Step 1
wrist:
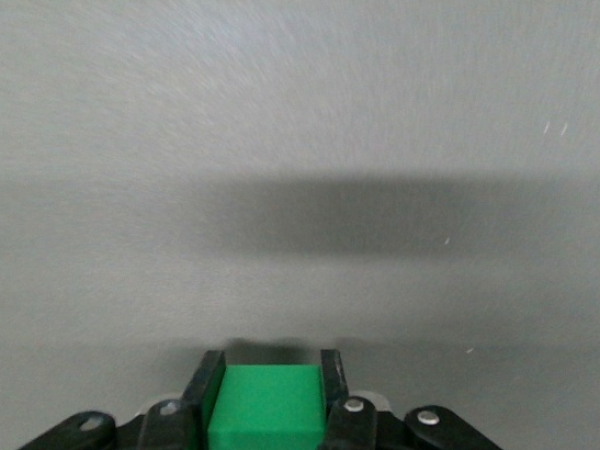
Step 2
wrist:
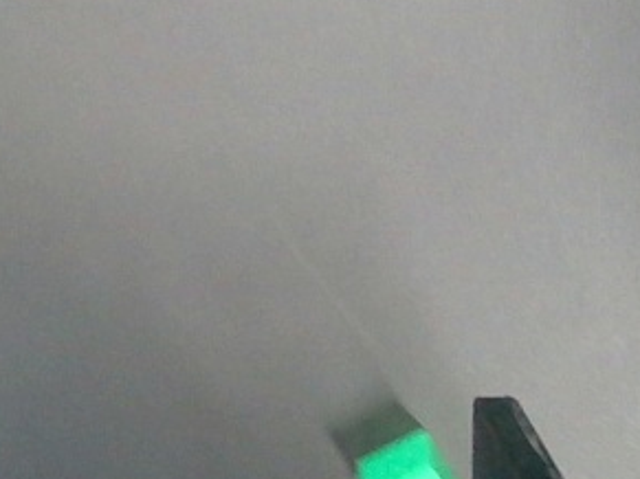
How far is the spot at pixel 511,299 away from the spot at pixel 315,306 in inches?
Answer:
3.3 inches
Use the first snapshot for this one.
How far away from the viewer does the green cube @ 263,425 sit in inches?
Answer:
4.9 inches
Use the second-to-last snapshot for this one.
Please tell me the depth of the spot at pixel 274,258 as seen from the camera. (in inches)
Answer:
6.0 inches
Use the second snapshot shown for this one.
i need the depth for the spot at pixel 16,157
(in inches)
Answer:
14.5 inches
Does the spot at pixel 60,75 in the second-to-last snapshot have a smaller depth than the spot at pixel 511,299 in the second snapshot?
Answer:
yes
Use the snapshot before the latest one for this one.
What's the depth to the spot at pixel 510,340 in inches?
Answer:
6.2 inches
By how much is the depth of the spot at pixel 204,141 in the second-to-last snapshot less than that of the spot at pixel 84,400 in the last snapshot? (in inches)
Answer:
10.0 inches
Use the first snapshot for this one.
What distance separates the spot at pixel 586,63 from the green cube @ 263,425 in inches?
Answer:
6.0 inches
